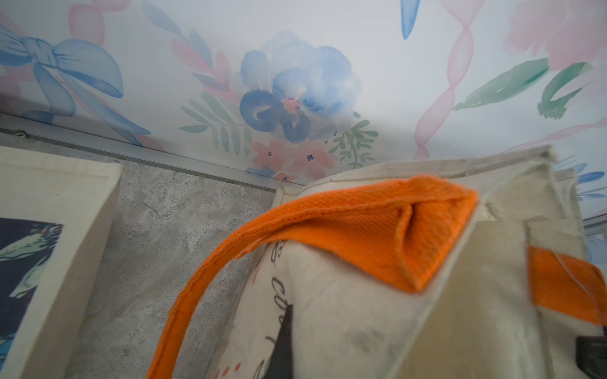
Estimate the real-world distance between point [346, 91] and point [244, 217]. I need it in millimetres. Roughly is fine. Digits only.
216
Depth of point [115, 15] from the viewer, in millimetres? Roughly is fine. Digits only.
195
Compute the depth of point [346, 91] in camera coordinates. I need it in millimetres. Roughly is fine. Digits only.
255
